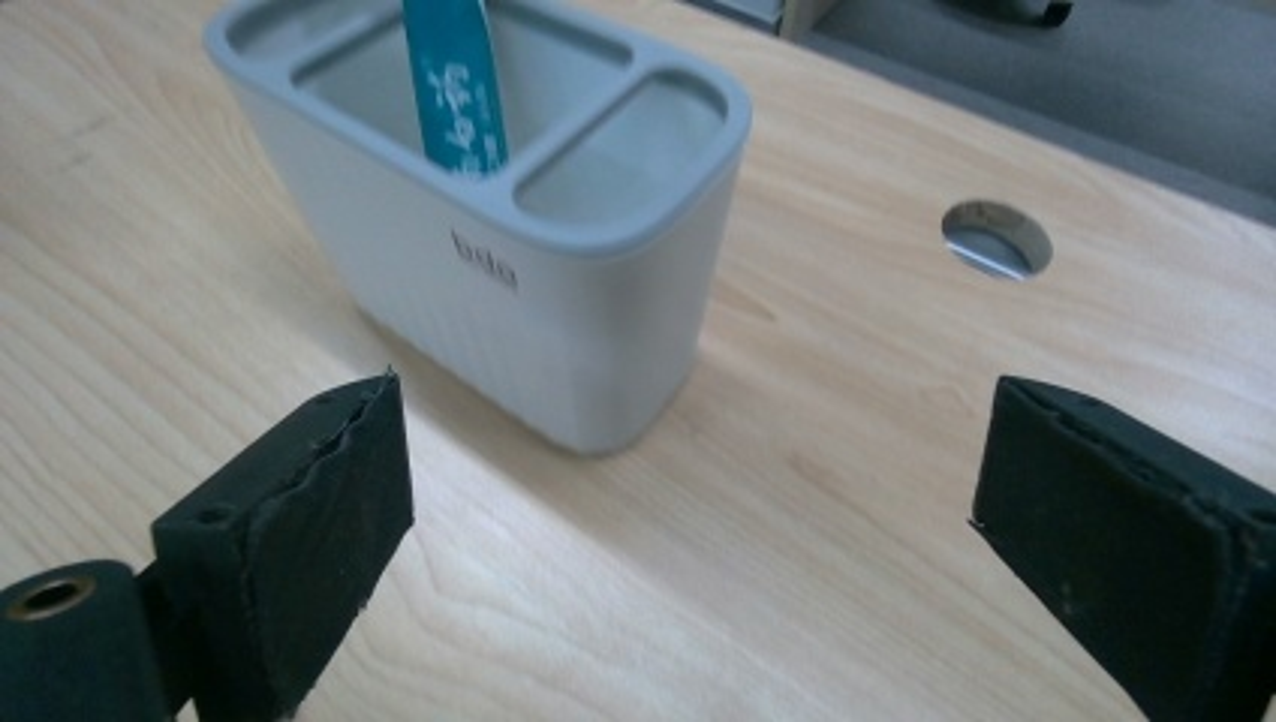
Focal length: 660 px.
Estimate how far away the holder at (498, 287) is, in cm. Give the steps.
Actual span ≈ 14.4 cm
Opposite edges: (229, 89), (709, 284)
Span in the image = √((709 − 229)² + (284 − 89)²) = 518 px
Depth = focal length × actual span / span in the image = 660 × 14.4 / 518 = 18.3 cm
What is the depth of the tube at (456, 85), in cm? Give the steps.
Actual span ≈ 2.3 cm
Opposite edges: (417, 92), (494, 79)
Span in the image = √((494 − 417)² + (92 − 79)²) = 78 px
Depth = focal length × actual span / span in the image = 660 × 2.3 / 78 = 19.5 cm
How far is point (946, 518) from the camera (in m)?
0.224
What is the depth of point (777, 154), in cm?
33.0
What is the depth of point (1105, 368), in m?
0.263
